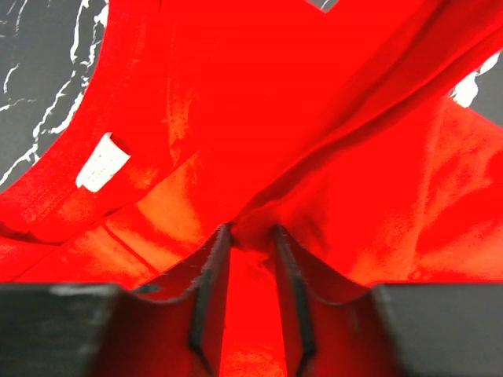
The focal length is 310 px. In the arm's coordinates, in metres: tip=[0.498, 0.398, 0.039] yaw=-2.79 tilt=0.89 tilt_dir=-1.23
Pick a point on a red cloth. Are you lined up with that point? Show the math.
Red cloth: pixel (259, 114)
Where the gripper would land, going straight down: (251, 231)
Gap right in the image ≈ 0.005 m
Gap up in the image ≈ 0.060 m
Image right, in the arm's axes = (cos(yaw), sin(yaw)) = (cos(-2.79), sin(-2.79)) = (-0.939, -0.344)
Image up, in the arm's axes = (-sin(yaw), cos(yaw)) = (0.344, -0.939)
Move = gap right × image right + gap up × image up = 0.005 × (-0.939, -0.344) + 0.060 × (0.344, -0.939) = (0.016, -0.058) m
Target = tip + move = (0.498, 0.398) + (0.016, -0.058) = (0.514, 0.340) m
Distance to move = √(0.016² + (-0.058)²) = 0.060 m
Lined up (within 0.02 m)? 0.060 ≥ 0.02, so no
